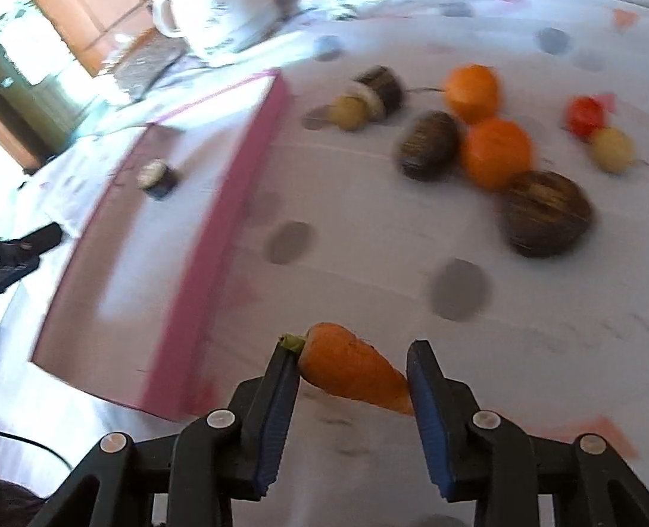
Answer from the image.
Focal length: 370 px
From the viewpoint of this photo, the pink tray near (218, 216) is 0.22 m away.
Comparing the carrot near (354, 369) with the spot at (250, 153), the nearer to the camera is the carrot near (354, 369).
The distance from the spot at (613, 262) to the pink tray near (218, 216) is 0.22 m.
In terms of distance to the camera, between the spot at (114, 71) and the spot at (369, 481) the larger belongs to the spot at (114, 71).
The vector from the spot at (386, 318) to the carrot near (354, 369) has a length of 0.06 m.
